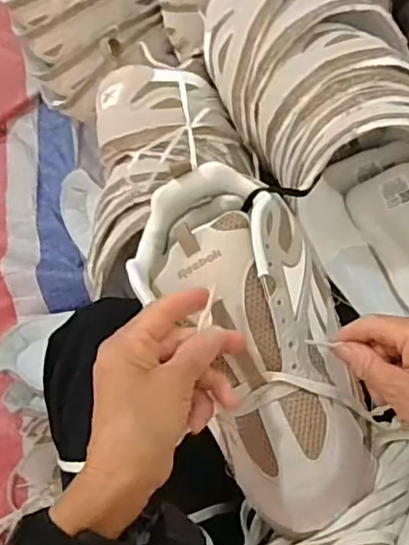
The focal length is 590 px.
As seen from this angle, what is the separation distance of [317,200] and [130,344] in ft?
0.748

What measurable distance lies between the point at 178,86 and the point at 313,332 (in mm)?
254

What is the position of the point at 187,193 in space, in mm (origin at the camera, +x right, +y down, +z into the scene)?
(-10, -57, 448)

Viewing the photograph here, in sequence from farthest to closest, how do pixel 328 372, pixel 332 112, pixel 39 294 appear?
pixel 39 294, pixel 332 112, pixel 328 372

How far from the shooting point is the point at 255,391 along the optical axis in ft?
1.267

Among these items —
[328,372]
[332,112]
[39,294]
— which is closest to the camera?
[328,372]

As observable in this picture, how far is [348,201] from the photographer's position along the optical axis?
1.713ft

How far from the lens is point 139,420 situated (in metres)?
0.305

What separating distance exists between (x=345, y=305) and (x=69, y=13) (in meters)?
0.450

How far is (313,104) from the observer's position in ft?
1.551

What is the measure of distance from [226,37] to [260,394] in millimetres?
307

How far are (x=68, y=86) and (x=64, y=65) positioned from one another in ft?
0.069

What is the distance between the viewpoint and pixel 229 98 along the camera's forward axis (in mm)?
533

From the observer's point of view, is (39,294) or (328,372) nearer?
(328,372)

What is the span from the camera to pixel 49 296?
2.665 ft

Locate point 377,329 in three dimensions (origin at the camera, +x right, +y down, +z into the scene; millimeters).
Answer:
(109, 36, 357)

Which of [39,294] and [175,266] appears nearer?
[175,266]

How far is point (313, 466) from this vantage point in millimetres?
361

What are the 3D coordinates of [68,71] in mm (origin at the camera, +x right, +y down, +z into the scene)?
(-144, -216, 700)

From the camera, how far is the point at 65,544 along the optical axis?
291 millimetres

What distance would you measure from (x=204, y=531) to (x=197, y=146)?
1.039ft

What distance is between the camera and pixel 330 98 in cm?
47.0
